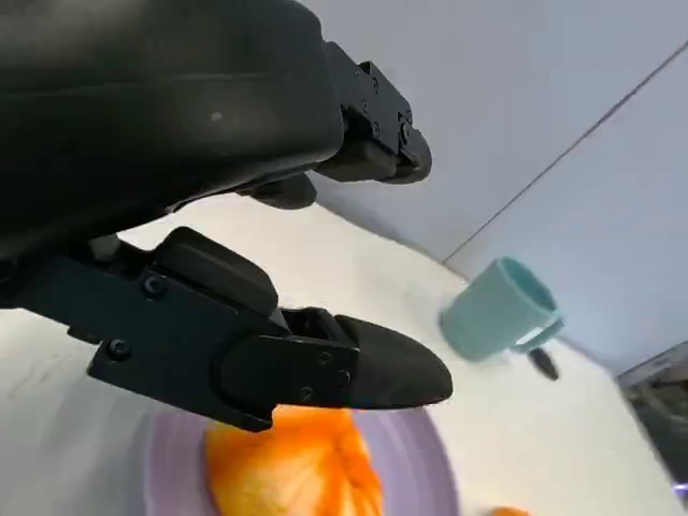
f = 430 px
Q: What's the front-to-back distance from the point at <227, 80> to the point at <483, 284>, relative to the camera, in centimetres? Tell me briefly.
A: Roughly 35.6 centimetres.
Q: Guess how far the point at <29, 384> is from the lens. [centimetres] Tell me briefly.
A: Depth: 20.6 centimetres.
Q: Out of the point at <197, 315> and the point at <517, 94>, which is closer in? Tell me briefly.
A: The point at <197, 315>.
Q: How far does the point at <460, 155> lie from the point of view of this shot, in centimetres? Tell me briefly.
A: Depth: 46.0 centimetres.
Q: Tell me how far into the scene the point at <120, 402> sits, measured from the camera. [centimetres] Tell me briefly.
A: About 22.5 centimetres.
Q: What's the length of the vector from the point at <120, 402> to the point at <197, 315>, in centimetres? Tell me briefly.
A: The distance is about 17.8 centimetres.
Q: How far would I have to move to get from the point at <483, 284> to the point at <29, 384> in a straight line, in centimetres? Tell me briefly.
A: Around 36.3 centimetres.
